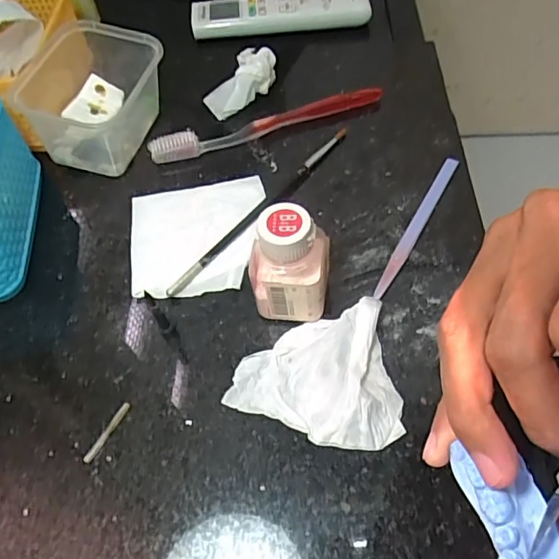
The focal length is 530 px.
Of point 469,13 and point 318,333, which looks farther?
point 469,13

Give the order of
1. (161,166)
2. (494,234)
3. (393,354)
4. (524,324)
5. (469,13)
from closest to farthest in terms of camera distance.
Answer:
(524,324) → (494,234) → (393,354) → (161,166) → (469,13)

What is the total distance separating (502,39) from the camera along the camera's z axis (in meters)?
1.366

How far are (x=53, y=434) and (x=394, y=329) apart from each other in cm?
20.2

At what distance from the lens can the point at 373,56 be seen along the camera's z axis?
486mm

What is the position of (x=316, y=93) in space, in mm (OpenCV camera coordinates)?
(33, -156, 446)

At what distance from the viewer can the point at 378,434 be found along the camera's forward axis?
10.97 inches

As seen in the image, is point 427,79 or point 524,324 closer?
point 524,324

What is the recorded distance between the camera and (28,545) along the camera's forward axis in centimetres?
27.0

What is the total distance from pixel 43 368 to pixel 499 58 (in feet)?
4.741

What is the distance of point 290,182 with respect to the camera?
394mm

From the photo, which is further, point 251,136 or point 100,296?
point 251,136

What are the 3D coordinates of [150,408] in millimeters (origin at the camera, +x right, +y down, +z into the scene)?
(-71, 72, 303)

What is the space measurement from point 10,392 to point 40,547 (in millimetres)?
91

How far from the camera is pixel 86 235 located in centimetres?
38.0

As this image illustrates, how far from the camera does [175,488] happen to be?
0.277 metres

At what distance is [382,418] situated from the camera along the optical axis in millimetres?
283

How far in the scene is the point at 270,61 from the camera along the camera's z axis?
42.7 cm

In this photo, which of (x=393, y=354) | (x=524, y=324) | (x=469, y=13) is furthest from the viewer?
(x=469, y=13)

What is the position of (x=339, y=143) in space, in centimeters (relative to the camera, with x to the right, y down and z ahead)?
(4.8, -10.6, 41.0)

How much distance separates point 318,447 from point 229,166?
226 mm

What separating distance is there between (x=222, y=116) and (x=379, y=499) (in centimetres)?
31.4

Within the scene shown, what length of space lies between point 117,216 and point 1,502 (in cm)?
19.0
